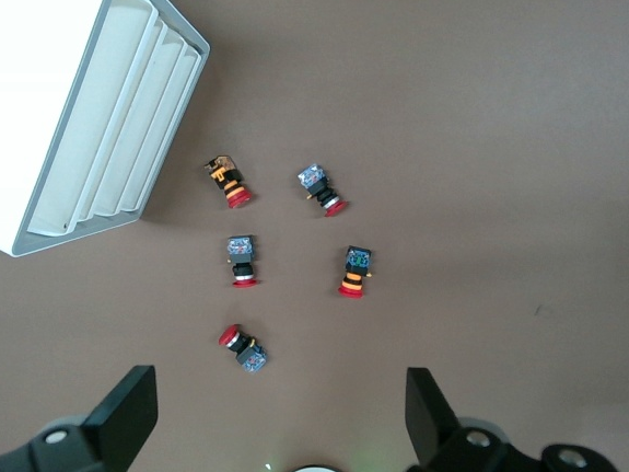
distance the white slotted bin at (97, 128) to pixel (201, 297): 32.8 cm
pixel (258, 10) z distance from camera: 61.5 cm
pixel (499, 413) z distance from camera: 71.6 cm
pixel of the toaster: No toaster in this image
